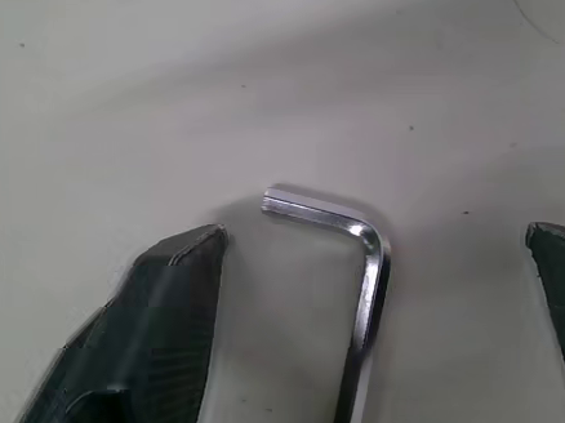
how far pixel [409, 196] from pixel [248, 308]
Give it in inches. Answer in a sentence.
The segment joining pixel [409, 196] and pixel [248, 308] has a length of 1.6 inches.

depth of pixel [409, 196]
Give it in inches. Answer in a sentence.
The camera sees pixel [409, 196] at a depth of 4.1 inches.

How much distance lies between pixel [214, 230] and pixel [276, 404], point to point, in inches? Answer in a sentence.
Pixel [214, 230] and pixel [276, 404] sit about 1.4 inches from each other.

camera to pixel [404, 255] distance pls
Give it in inches. Answer in a sentence.
Pixel [404, 255] sits 4.0 inches from the camera.

depth from camera for pixel [214, 230]
Give it in inches. Answer in a sentence.
The estimated depth of pixel [214, 230] from the camera is 4.1 inches.

